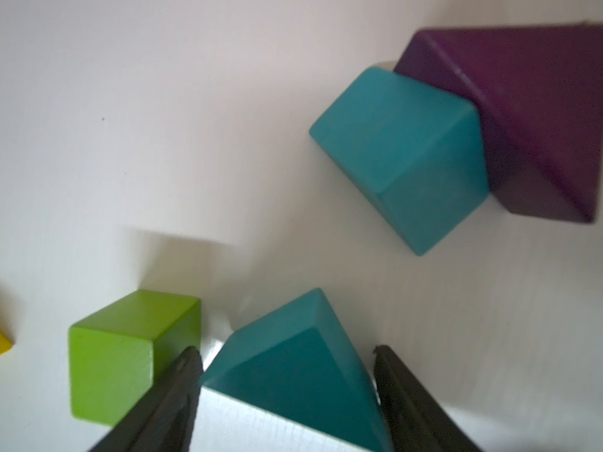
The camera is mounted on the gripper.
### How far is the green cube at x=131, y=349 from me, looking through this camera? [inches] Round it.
3 inches.

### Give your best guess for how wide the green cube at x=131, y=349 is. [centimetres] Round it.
3 centimetres.

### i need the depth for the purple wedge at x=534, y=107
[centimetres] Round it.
6 centimetres.

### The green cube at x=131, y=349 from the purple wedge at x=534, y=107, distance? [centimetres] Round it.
12 centimetres.

